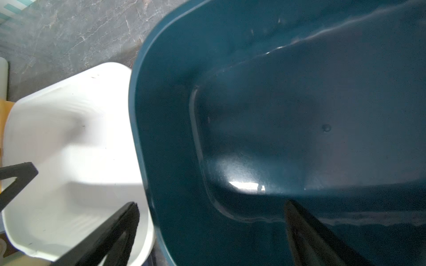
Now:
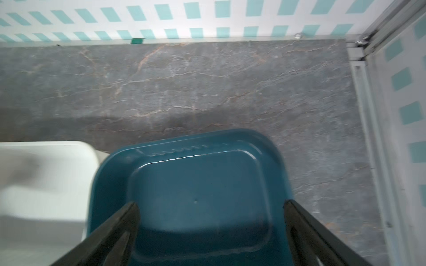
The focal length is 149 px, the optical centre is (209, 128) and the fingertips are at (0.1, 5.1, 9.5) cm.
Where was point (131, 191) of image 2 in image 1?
[198, 127]
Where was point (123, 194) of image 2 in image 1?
[190, 133]
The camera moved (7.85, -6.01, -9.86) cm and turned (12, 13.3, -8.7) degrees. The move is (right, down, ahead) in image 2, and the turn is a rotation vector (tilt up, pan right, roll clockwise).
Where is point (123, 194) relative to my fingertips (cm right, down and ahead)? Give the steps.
Same point in image 1: (190, 133)
Lens distortion: small, but non-square pixels can throw off triangulation
Depth by eye ≈ 23.2 cm
Right of the camera ≈ -13.4 cm
Down from the camera ≈ 9.5 cm
From the fingertips = (right, down, depth) − fingertips = (-13.4, 9.5, 23.2) − (0.1, 5.1, 9.5) = (-13.5, 4.4, 13.7) cm
Would closing now pinch that exact spot? no
